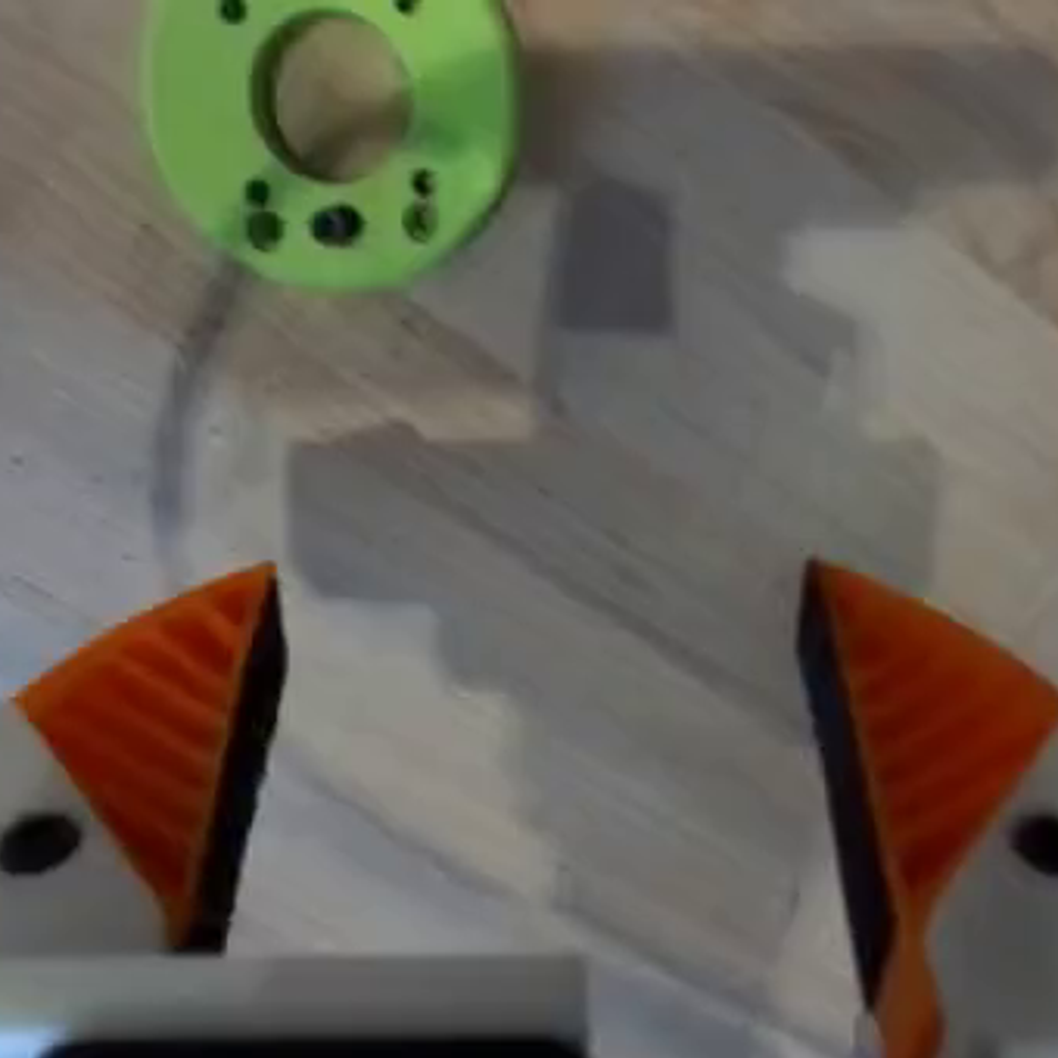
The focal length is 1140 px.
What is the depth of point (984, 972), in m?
0.129
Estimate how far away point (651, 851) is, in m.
0.357
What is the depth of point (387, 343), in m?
0.304
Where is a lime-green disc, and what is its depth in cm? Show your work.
Position in the image: (325, 234)
Opposite edges: (150, 144), (514, 144)
Size in pixels = 514 - 150 = 364 px
Actual size: about 8.6 cm
Distance from the camera = focal length * actual size / size in pixels = 1140 * 8.6 / 364 = 26.9 cm
